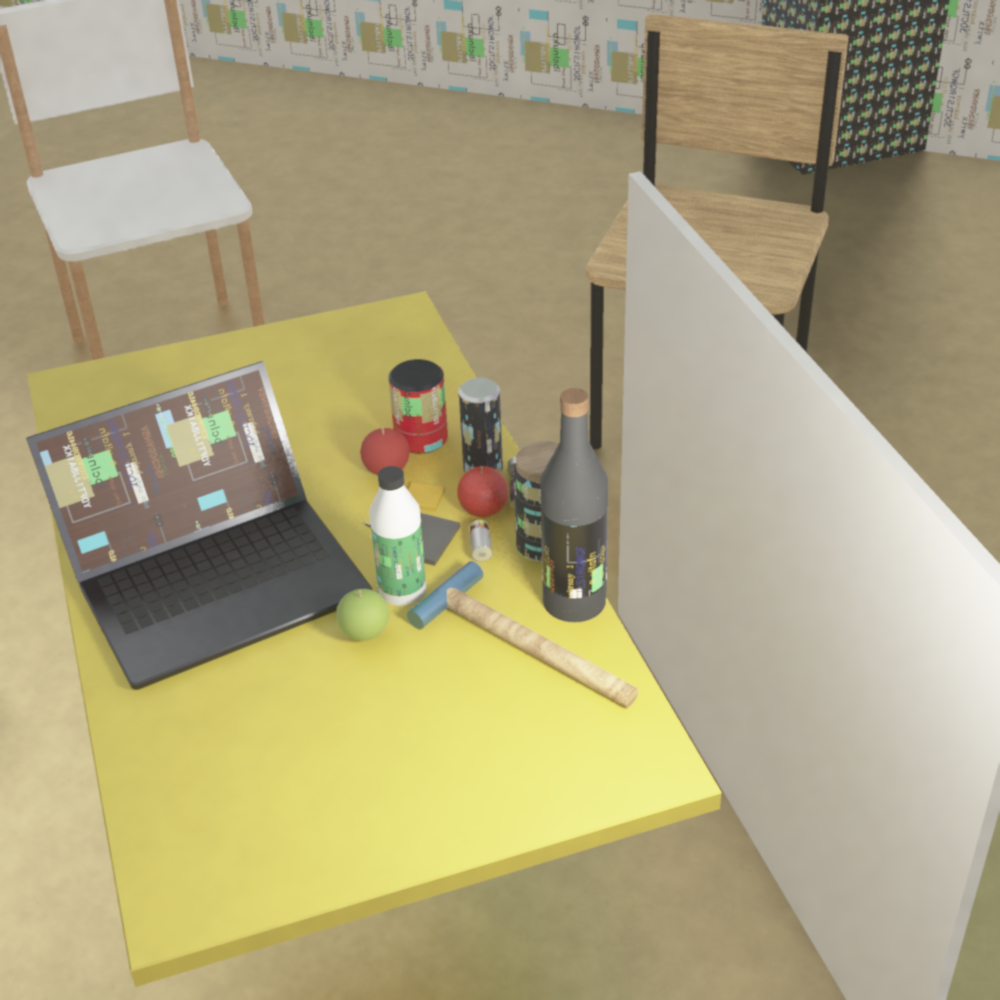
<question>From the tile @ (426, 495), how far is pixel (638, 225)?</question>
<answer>~0.68 m</answer>
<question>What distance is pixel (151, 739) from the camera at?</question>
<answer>~1.64 m</answer>
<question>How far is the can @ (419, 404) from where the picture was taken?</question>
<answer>~1.97 m</answer>
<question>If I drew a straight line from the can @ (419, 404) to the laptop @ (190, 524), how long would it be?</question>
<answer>~0.34 m</answer>
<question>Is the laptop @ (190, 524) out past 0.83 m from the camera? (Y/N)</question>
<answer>Y</answer>
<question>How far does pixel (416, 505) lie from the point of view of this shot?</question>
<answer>~1.73 m</answer>
